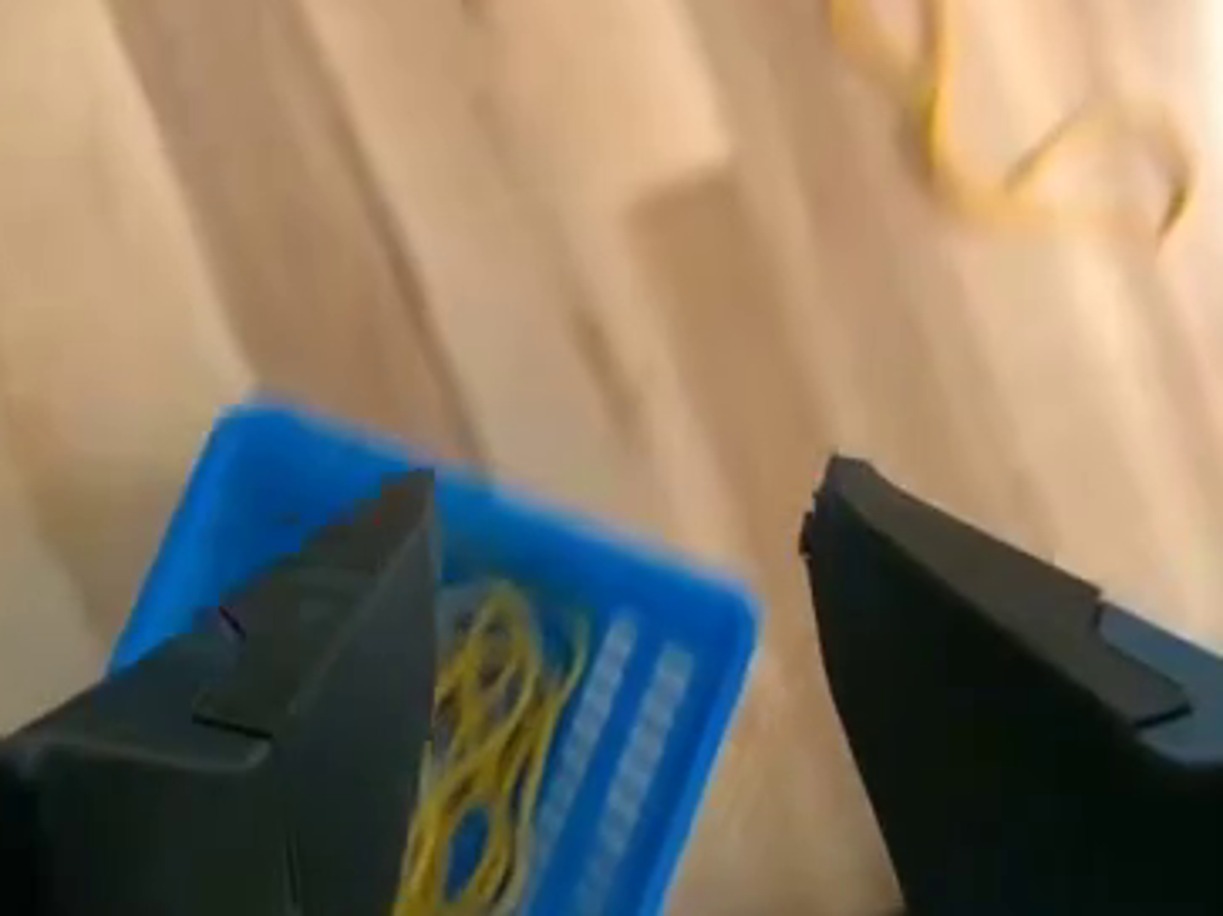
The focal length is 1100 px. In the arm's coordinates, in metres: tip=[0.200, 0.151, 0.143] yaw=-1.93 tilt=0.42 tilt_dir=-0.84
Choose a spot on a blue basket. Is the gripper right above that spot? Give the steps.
Blue basket: at (584, 644)
Spot straight below the gripper: (449, 405)
Offset right in the image ≈ 0.031 m
Offset up in the image ≈ -0.058 m
Image right, in the arm's axes = (cos(yaw), sin(yaw)) = (cos(-1.93), sin(-1.93)) = (-0.352, -0.936)
Image up, in the arm's axes = (-sin(yaw), cos(yaw)) = (0.936, -0.352)
Move = offset right × image right + offset up × image up = 0.031 × (-0.352, -0.936) + (-0.058) × (0.936, -0.352) = (-0.065, -0.009) m
Target = tip + move = (0.200, 0.151) + (-0.065, -0.009) = (0.135, 0.142) m
Distance to move = √((-0.065)² + (-0.009)²) = 0.066 m
Lined up (within 0.02 m)? 0.066 ≥ 0.02, so no
